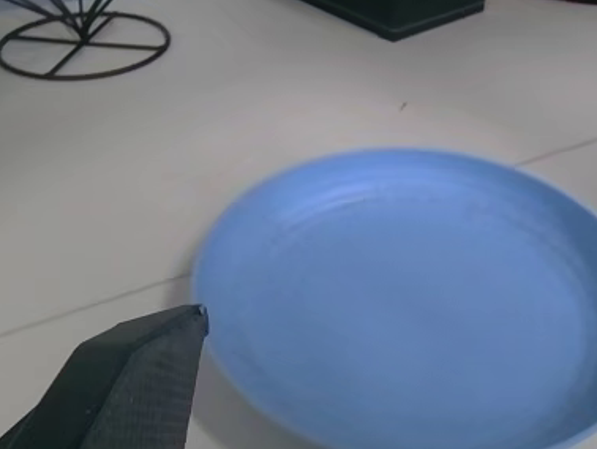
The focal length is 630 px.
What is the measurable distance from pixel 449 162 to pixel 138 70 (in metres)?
0.253

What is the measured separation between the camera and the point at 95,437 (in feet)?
0.214

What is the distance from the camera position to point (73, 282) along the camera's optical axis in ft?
0.955

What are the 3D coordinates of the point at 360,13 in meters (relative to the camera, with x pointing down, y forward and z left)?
(-0.177, 0.536, -0.053)

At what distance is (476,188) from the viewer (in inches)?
12.80

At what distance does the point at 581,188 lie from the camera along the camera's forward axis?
347 millimetres

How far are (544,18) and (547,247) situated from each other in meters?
0.363

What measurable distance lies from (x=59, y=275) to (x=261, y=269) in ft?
0.304

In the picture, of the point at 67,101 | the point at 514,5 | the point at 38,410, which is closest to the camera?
the point at 38,410

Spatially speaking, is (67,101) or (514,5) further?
(514,5)

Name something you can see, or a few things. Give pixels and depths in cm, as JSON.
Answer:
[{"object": "plate", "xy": [420, 304], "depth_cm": 27.0}]

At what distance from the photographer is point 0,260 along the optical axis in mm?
305

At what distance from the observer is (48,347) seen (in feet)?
0.857

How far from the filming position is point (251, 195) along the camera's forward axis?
12.09 inches

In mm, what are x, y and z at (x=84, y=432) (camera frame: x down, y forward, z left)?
(21, 64, 22)

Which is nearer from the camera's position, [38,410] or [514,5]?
[38,410]

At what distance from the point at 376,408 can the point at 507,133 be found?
24.0cm

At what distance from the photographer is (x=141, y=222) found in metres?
0.325
